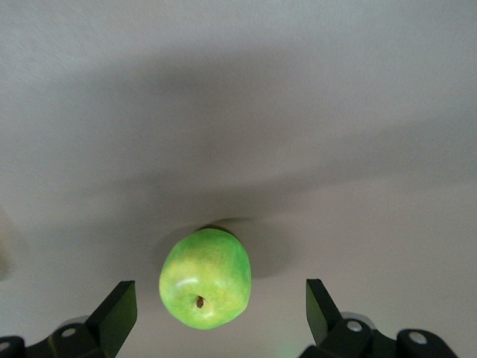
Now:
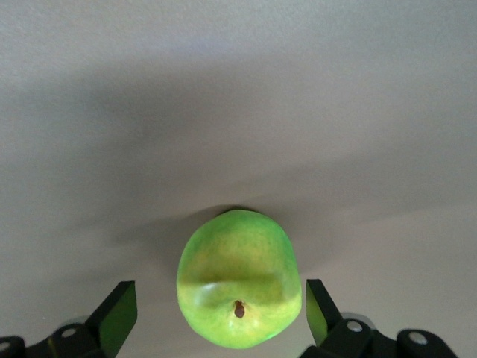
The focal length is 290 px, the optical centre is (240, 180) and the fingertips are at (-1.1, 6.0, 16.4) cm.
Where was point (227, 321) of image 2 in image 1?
[192, 309]
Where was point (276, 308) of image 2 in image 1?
[222, 303]
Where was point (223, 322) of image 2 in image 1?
[189, 310]
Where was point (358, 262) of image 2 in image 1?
[311, 271]
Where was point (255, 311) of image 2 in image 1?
[210, 304]
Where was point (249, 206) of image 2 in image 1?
[220, 225]
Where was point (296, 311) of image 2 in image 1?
[240, 306]
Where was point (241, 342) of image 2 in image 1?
[201, 325]
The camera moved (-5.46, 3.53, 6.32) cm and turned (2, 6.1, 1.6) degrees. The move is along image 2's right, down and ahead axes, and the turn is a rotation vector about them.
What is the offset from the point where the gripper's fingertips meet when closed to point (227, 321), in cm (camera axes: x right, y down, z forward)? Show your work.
Match in image 1: (192, 309)
Lens distortion: small
With the camera's turn undone = (192, 309) rotated by (-2, -6.1, -1.6) degrees = (162, 326)
Disparity in x = 162 - 227 = -65 px
Pixels from centre = 162 - 240 = -78 px
Depth = (focal length · move right - pixels from centre · move ahead) / disparity = (290 · (-5.46) - (-78) · 6.32) / (-65) = (-1583.4 - (-492.96)) / (-65) = -1090.44 / (-65) = 16.8 cm
Right of the camera = (x - centre x) · depth / focal length = (227 - 240) · 16.8 / 290 = -0.8 cm
Down from the camera = (y - centre y) · depth / focal length = (321 - 180) · 16.8 / 290 = 8.2 cm
Offset = (right, down, depth) - fingertips = (-0.8, 8.2, 16.8) - (-1.1, 6.0, 16.4) = (0.3, 2.2, 0.4) cm
Would closing now pinch that exact spot? no
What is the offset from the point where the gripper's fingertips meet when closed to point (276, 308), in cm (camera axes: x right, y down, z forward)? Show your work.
Match in image 1: (222, 303)
Lens distortion: small
With the camera's turn undone = (222, 303) rotated by (-2, -6.1, -1.6) degrees = (194, 318)
Disparity in x = 194 - 276 = -82 px
Pixels from centre = 194 - 240 = -46 px
Depth = (focal length · move right - pixels from centre · move ahead) / disparity = (290 · (-5.46) - (-46) · 6.32) / (-82) = (-1583.4 - (-290.72)) / (-82) = -1292.68 / (-82) = 15.8 cm
Right of the camera = (x - centre x) · depth / focal length = (276 - 240) · 15.8 / 290 = 2.0 cm
Down from the camera = (y - centre y) · depth / focal length = (308 - 180) · 15.8 / 290 = 7.0 cm
Offset = (right, down, depth) - fingertips = (2.0, 7.0, 15.8) - (-1.1, 6.0, 16.4) = (3.1, 1.0, -0.6) cm
Would closing now pinch that exact spot? maybe
